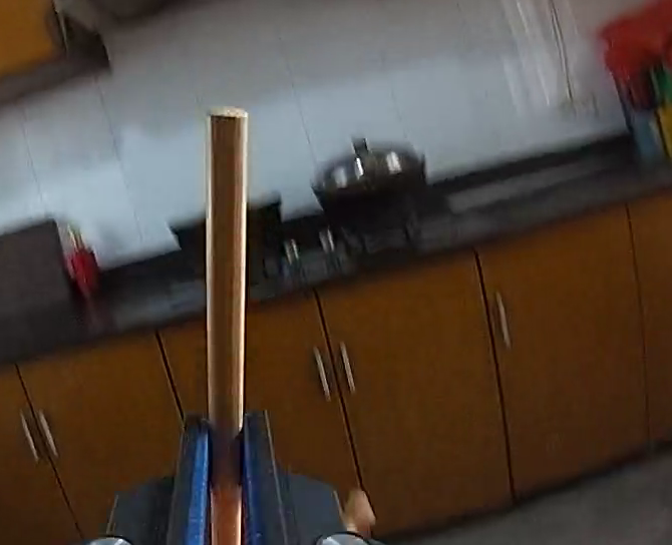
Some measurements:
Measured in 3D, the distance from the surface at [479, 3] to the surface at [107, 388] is 64.3 inches.
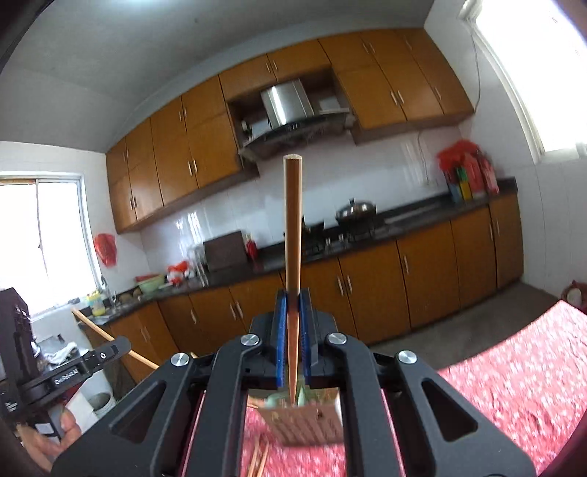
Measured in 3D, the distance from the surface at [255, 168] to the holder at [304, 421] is 74.9 inches.
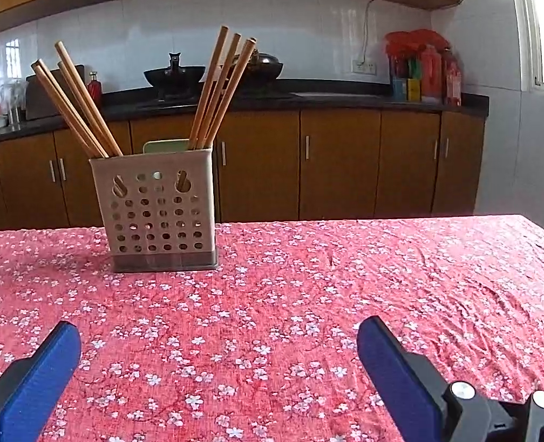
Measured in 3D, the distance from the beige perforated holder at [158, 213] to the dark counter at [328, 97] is 55.4 inches.
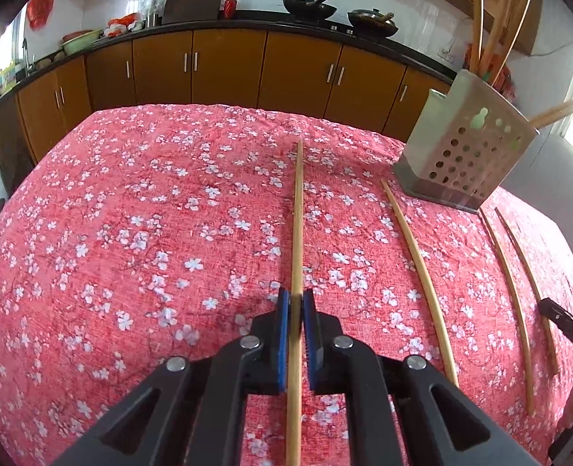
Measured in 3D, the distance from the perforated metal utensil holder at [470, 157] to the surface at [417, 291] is 6.0 inches.
